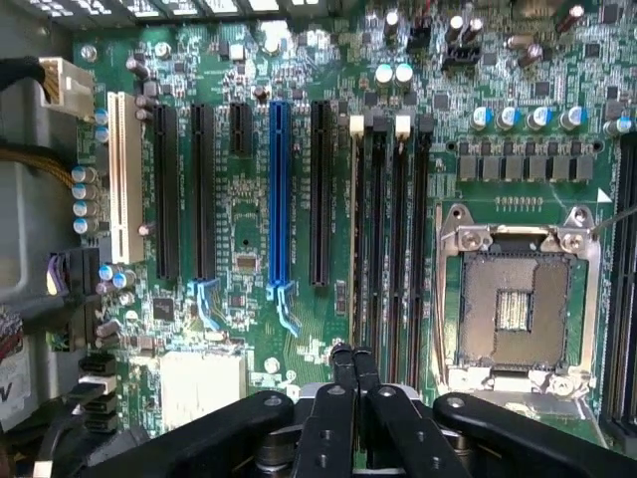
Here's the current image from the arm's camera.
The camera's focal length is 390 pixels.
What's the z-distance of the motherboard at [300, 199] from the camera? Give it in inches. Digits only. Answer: 7.9
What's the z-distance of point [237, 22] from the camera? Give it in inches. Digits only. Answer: 7.8
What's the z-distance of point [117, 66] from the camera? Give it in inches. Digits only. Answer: 8.1
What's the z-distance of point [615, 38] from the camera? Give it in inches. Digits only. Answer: 7.0
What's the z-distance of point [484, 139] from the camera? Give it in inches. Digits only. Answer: 7.4
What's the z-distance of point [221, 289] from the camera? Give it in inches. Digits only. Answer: 8.3
